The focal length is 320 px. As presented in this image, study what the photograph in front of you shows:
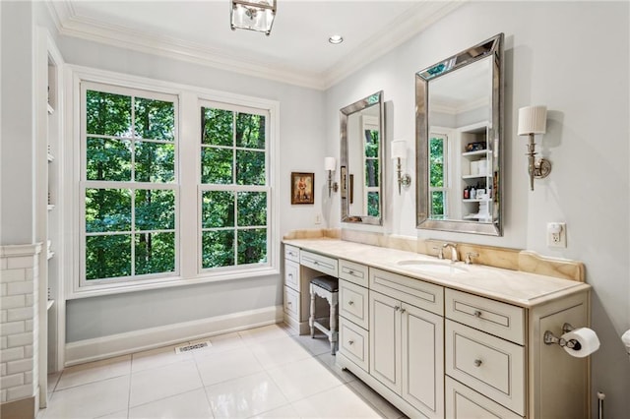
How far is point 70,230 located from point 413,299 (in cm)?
261

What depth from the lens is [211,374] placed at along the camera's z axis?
243cm

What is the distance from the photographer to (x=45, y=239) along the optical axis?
208 cm

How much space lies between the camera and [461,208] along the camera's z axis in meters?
2.20

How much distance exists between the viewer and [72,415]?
197 cm

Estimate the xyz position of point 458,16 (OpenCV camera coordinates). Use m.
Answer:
(0.98, -1.33, 2.21)

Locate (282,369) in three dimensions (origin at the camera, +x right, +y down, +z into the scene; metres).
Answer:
(-0.26, 1.24, 2.49)

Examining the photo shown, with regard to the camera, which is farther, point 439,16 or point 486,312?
point 439,16

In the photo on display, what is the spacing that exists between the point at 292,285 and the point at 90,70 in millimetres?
2571

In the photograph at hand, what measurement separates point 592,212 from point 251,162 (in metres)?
2.77

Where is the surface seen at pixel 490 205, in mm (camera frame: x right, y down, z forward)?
(1095, -28, 2002)

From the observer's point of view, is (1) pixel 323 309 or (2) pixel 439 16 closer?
(2) pixel 439 16

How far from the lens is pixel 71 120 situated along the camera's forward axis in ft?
8.24

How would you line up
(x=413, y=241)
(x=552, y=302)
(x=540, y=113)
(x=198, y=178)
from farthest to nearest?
(x=198, y=178) → (x=413, y=241) → (x=540, y=113) → (x=552, y=302)

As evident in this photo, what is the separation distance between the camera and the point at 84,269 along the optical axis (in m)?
2.64

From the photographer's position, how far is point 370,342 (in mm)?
2156

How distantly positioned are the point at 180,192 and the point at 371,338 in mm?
2089

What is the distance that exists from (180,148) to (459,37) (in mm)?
2440

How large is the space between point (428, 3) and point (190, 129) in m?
2.22

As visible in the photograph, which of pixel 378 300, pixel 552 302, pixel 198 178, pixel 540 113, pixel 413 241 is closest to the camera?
pixel 552 302

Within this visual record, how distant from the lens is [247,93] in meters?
3.31

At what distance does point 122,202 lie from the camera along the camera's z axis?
9.20 ft
